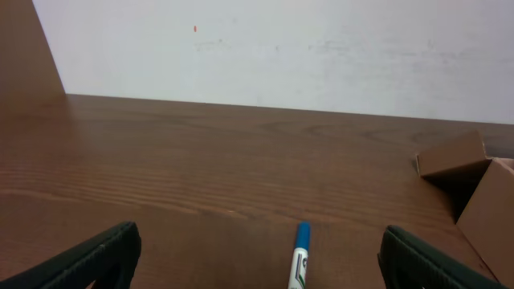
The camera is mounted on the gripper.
Scanning the image from right to left, would you reach the blue marker at (300, 253) before or after the gripper?
before
To close up the packing gap between the gripper and the blue marker at (300, 253), which direction should the blue marker at (300, 253) be pushed, as seen from the camera, right or left?
left
Which side of centre would the box at (474, 176) appear on in a copy of this photo wrongly mirrored left-to-right once, left or right?
left
Sorting the image centre and the box at (474, 176) by x ascending, which comes first, the centre or the object?
the centre
